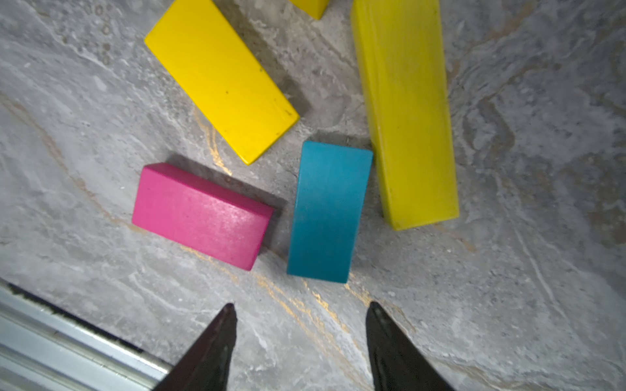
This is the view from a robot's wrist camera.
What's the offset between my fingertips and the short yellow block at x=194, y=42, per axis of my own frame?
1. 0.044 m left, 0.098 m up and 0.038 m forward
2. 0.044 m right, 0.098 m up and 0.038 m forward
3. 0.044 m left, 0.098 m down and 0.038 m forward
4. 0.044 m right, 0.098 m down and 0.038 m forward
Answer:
1. 0.044 m left, 0.098 m up and 0.038 m forward
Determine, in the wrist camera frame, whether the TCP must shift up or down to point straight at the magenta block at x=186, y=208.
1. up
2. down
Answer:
1. up
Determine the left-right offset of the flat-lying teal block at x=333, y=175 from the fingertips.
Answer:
0.012 m right
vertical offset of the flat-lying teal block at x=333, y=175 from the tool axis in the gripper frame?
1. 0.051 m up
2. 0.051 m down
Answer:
1. 0.051 m up
